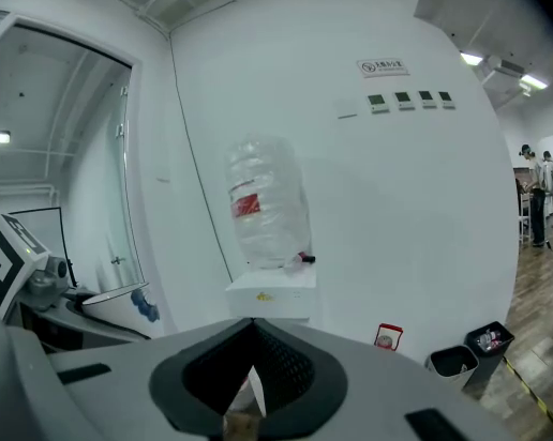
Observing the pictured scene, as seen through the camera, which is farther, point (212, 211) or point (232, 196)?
point (212, 211)

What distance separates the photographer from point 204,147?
29.93 inches

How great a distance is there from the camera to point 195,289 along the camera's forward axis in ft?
2.673

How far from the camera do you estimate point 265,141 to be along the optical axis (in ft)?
1.575

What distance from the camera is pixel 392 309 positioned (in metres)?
0.586

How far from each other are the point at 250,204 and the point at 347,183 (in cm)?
41.1

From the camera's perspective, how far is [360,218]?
62.5 centimetres

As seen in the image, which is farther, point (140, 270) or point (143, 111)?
point (143, 111)

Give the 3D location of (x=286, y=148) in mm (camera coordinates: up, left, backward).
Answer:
(234, -36, -507)

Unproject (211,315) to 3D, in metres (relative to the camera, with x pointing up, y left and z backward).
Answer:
(-0.551, 0.368, -0.801)

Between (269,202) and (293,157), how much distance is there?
0.596ft

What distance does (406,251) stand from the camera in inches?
22.76

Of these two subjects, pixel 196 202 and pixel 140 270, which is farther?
pixel 196 202

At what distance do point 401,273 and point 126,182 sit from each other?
1.302 meters

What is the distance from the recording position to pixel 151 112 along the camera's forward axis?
0.721 metres

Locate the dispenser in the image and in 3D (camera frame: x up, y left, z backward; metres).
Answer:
[271, 292], at (-0.206, 0.011, -0.436)

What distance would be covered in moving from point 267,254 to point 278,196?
181 mm

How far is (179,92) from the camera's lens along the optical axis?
78.8cm
